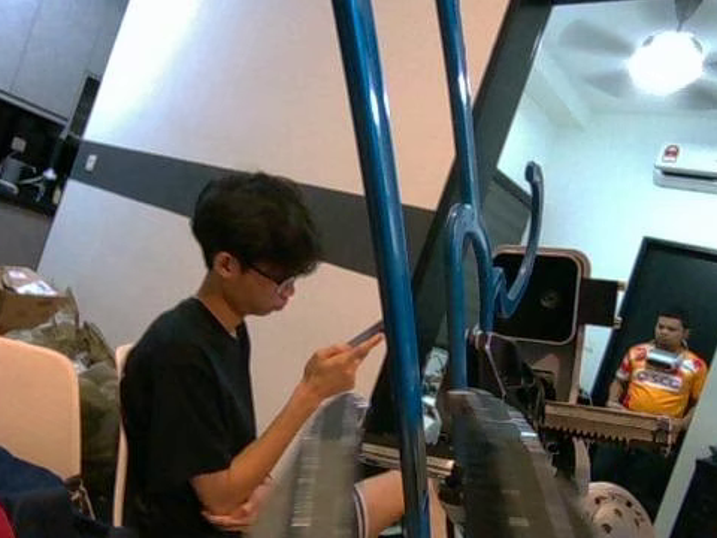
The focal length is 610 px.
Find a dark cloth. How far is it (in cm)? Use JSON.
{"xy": [185, 383], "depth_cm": 102.2}
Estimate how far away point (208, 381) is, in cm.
103.3
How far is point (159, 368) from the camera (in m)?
1.03
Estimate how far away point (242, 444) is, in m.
1.07
